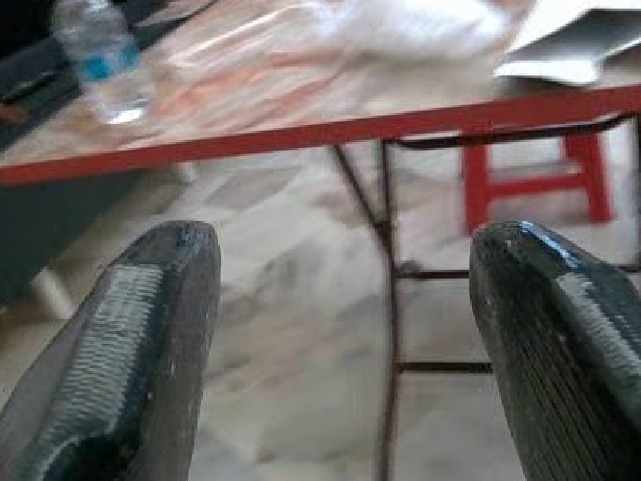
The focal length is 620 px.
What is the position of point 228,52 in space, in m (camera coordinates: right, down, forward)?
(-0.101, -0.203, 0.647)

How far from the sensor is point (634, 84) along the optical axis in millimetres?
352

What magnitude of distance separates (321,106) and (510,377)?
370 mm

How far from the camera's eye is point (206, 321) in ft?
0.305

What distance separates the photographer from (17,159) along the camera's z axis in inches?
20.92

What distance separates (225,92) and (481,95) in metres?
0.238

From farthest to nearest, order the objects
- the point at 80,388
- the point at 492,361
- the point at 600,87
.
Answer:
1. the point at 600,87
2. the point at 492,361
3. the point at 80,388

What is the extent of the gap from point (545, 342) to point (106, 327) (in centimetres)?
5.0

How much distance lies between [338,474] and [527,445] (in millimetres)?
1021

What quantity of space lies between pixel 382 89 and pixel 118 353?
39.9cm

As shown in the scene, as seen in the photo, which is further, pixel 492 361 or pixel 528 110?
pixel 528 110

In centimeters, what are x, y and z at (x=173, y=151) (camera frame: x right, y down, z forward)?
(-11.5, -6.9, 46.8)

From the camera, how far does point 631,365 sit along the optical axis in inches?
2.42

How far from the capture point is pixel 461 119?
0.390m

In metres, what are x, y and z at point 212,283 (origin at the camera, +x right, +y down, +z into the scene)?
(-0.018, 0.007, 0.100)

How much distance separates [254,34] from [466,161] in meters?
0.798

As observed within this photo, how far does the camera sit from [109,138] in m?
0.511

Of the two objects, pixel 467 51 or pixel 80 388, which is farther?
pixel 467 51

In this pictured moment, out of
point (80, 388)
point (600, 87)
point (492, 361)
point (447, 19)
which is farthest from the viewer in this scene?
point (447, 19)

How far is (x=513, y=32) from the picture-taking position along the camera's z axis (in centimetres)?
45.2

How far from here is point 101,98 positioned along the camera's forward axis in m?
0.531

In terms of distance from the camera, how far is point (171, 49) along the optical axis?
2.411 ft
